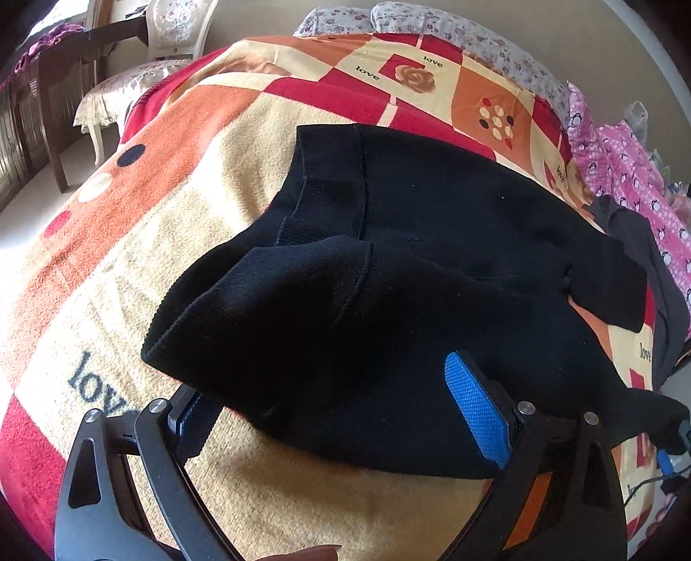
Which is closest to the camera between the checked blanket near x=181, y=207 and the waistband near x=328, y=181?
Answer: Closer: the checked blanket
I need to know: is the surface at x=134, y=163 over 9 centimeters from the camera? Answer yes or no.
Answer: yes
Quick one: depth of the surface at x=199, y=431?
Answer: Roughly 7.0 centimeters from the viewpoint.
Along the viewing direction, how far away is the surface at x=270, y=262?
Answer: Its depth is about 10.2 centimeters.
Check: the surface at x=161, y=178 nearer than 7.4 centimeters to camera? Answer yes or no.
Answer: no
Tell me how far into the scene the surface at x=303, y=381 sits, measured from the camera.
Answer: Its depth is about 10.5 centimeters.
